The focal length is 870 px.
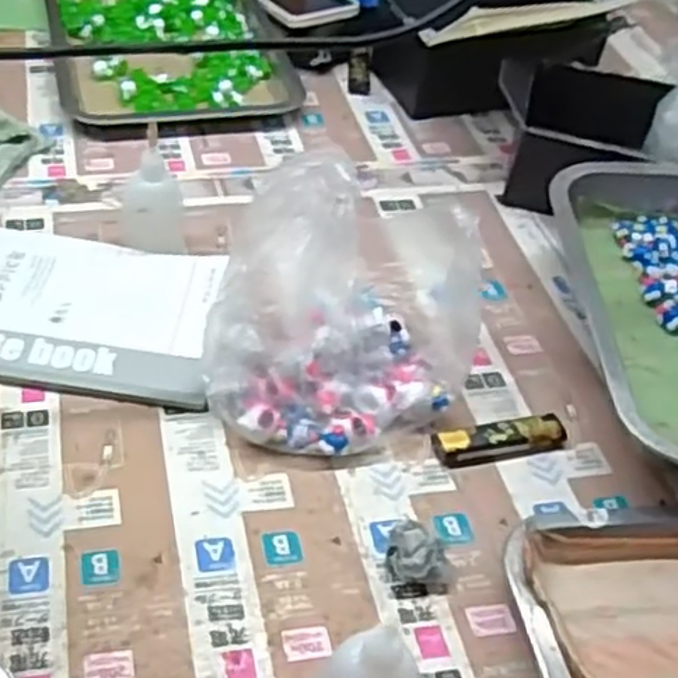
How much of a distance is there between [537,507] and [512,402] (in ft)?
0.259

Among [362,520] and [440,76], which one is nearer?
[362,520]

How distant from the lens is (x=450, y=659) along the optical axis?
422 millimetres

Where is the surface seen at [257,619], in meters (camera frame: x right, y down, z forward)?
(-0.041, 0.138, 0.418)

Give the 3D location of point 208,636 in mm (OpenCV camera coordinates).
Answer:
(-63, 144, 407)

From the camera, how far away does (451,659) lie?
0.422 metres

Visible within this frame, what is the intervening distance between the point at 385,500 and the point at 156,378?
6.06 inches

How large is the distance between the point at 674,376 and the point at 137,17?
0.575m

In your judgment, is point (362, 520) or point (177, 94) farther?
point (177, 94)

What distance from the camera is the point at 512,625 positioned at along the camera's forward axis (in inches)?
17.32

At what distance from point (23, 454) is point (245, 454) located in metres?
0.126

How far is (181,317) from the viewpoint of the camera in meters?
0.552

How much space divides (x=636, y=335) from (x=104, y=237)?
14.33 inches

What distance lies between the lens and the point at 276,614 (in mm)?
422

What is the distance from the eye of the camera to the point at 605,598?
1.493ft

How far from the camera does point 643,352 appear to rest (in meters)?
0.573

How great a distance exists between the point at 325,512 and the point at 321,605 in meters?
0.057

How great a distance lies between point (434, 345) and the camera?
1.789ft

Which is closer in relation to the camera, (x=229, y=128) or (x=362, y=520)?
(x=362, y=520)

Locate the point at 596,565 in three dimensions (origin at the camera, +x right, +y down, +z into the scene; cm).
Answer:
(13.3, 12.0, 47.1)

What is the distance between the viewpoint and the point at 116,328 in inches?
21.12
